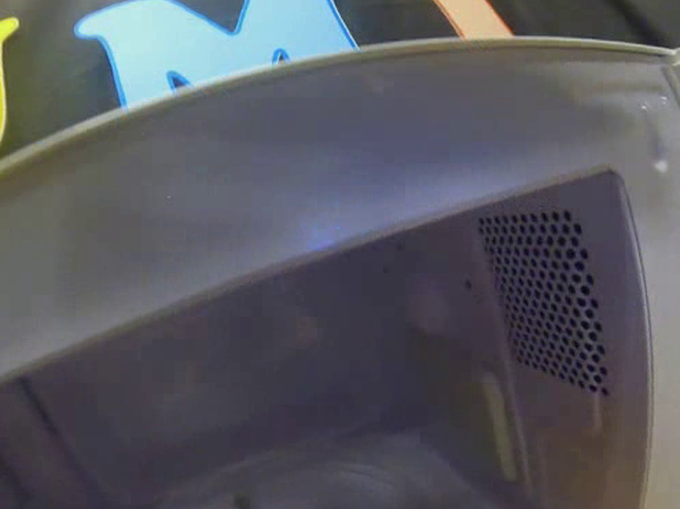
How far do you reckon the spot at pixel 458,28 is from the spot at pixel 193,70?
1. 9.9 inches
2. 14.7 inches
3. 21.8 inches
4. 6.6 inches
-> 2
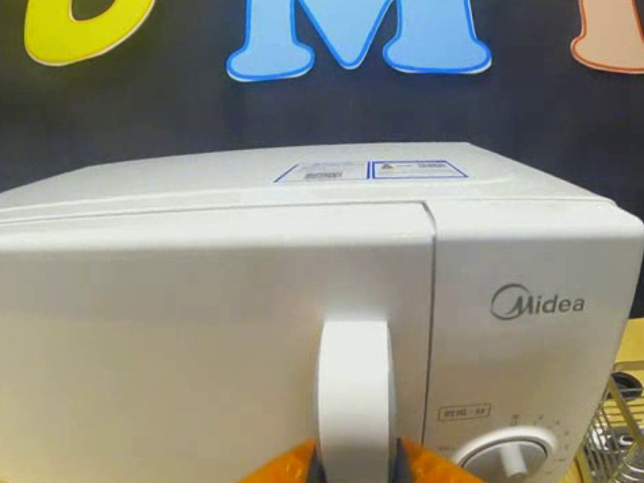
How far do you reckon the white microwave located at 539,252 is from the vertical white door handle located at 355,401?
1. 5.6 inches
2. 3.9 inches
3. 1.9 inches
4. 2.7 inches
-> 4
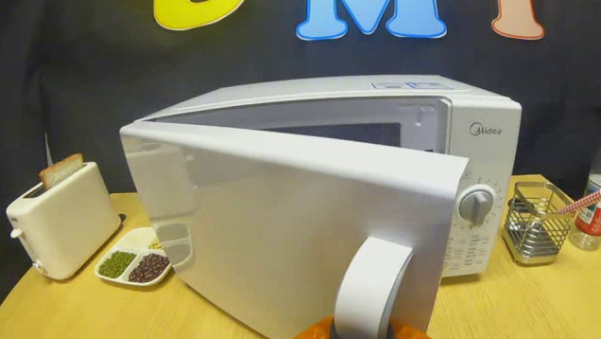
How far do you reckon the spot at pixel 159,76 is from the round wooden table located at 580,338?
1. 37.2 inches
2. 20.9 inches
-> 1
